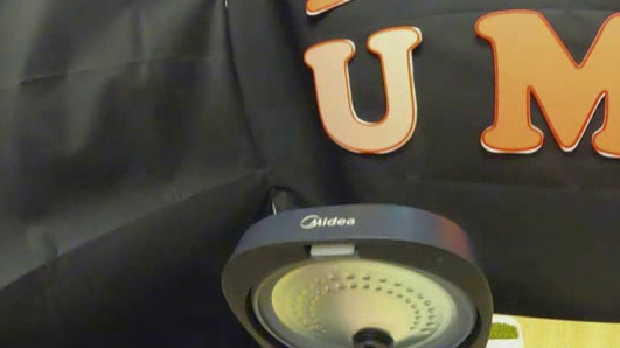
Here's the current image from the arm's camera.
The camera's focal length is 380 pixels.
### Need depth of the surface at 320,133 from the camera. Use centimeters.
It's roughly 104.6 cm from the lens.

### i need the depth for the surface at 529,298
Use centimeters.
The camera is 65.6 cm from the surface at 529,298.

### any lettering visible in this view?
Yes, there is.

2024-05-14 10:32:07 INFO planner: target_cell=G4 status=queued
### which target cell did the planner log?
G4

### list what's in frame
A dark Midea appliance lid with a metallic inner plate, a black backdrop with orange letters, and part of a white item with green in it at the bottom right.

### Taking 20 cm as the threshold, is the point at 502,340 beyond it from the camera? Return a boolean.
True

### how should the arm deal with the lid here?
Push it gently by the outer rim and keep off the metallic inner plate, which could be hot.

